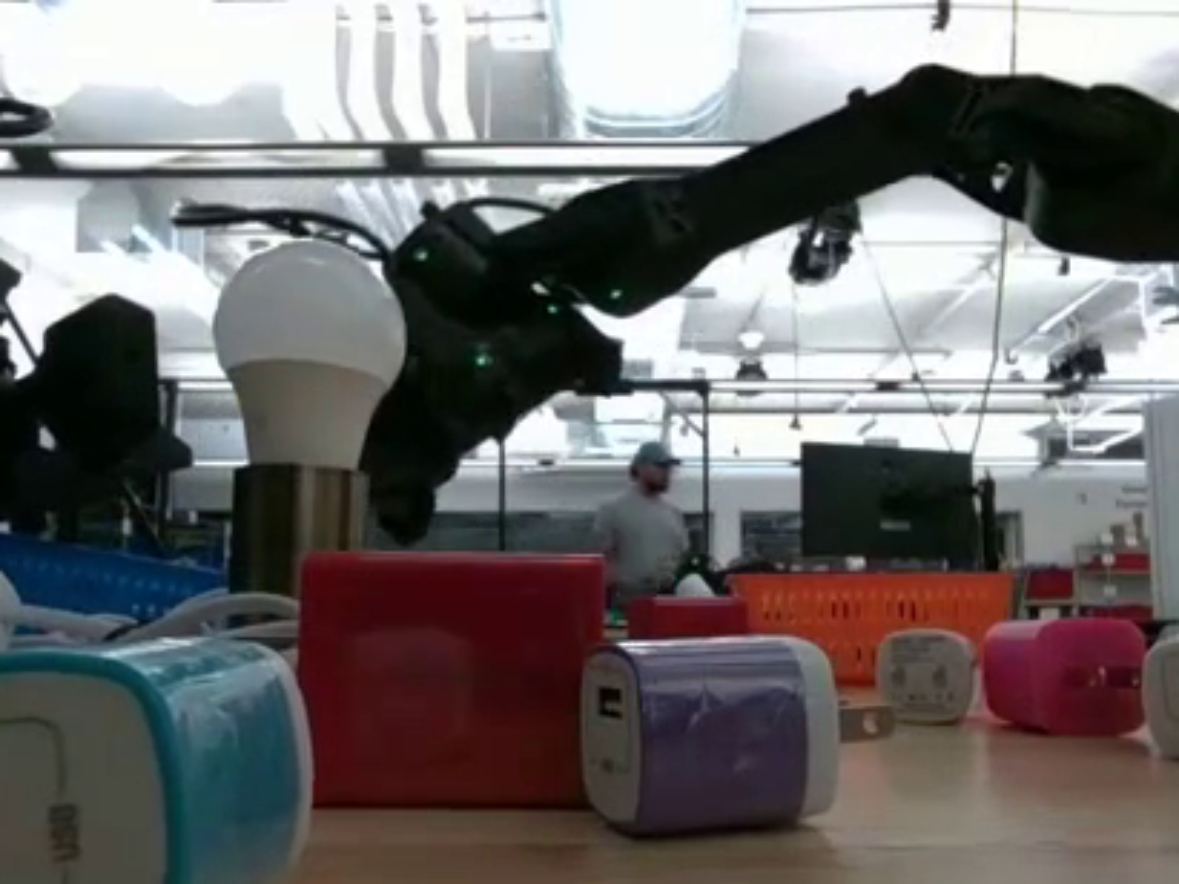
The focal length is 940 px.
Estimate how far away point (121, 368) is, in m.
0.372
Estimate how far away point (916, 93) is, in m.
0.473
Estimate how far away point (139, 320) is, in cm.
38.6
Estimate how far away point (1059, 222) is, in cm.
46.9
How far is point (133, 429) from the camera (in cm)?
37.3
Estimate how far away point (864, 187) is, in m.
0.510
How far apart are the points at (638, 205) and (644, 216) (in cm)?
0.8
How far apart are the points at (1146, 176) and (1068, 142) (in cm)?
3.7
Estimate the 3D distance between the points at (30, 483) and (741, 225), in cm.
38.8
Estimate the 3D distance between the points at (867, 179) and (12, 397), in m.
0.425
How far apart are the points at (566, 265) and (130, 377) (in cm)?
24.2
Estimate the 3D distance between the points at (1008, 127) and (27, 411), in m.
0.457
